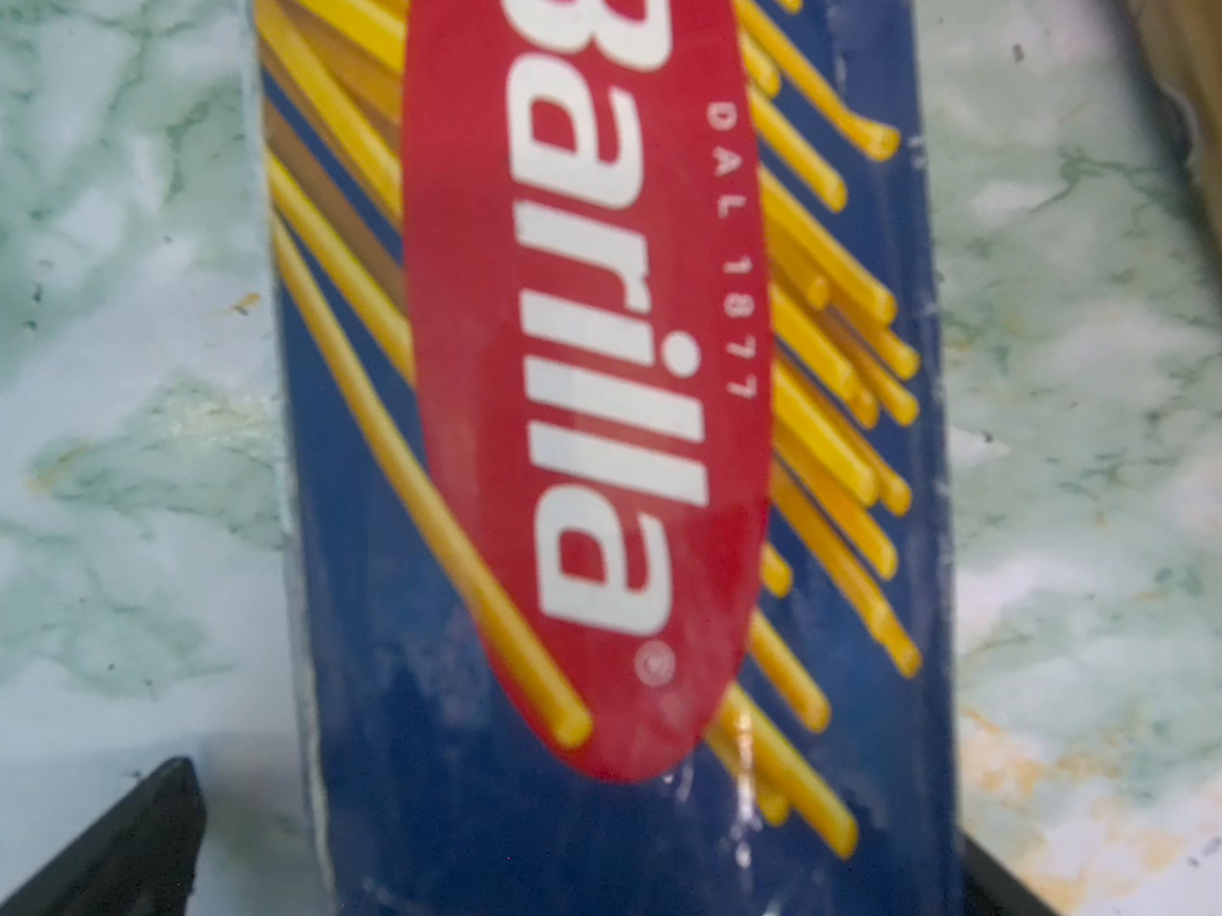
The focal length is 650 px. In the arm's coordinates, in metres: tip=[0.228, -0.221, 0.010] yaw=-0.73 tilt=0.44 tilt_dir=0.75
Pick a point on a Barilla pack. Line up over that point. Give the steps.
Barilla pack: pixel (595, 146)
Where the gripper would land: (510, 774)
Error right in the image ~ 0.007 m
Error up in the image ~ 0.075 m
Image right, in the arm's axes = (cos(yaw), sin(yaw)) = (cos(-0.73), sin(-0.73)) = (0.745, -0.667)
Image up, in the arm's axes = (-sin(yaw), cos(yaw)) = (0.667, 0.745)
Move = error right * image right + error up * image up = 0.007 * (0.745, -0.667) + 0.075 * (0.667, 0.745) = (0.055, 0.051) m
New position = tip + move = (0.228, -0.221) + (0.055, 0.051) = (0.283, -0.170) m
Distance to move = sqrt(0.055**2 + 0.051**2) = 0.075 m
Lined up before moving (within 0.02 m)? 0.075 >= 0.02, so no
